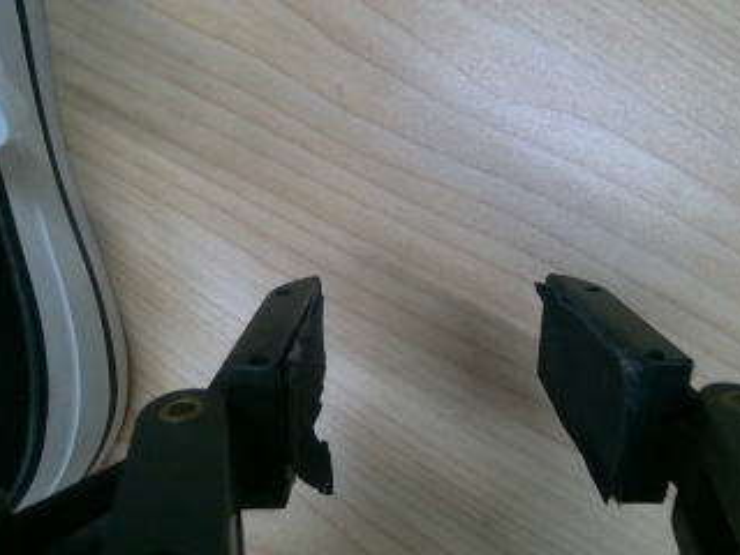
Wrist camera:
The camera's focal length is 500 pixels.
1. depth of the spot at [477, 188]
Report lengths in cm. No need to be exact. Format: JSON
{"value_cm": 13}
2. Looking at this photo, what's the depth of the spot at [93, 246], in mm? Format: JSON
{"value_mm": 130}
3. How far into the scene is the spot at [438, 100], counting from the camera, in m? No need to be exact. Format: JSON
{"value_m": 0.13}
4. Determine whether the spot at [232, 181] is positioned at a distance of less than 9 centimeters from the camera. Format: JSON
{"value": false}
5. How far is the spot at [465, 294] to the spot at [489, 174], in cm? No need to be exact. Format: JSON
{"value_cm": 3}
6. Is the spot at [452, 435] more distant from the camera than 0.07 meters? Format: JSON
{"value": true}
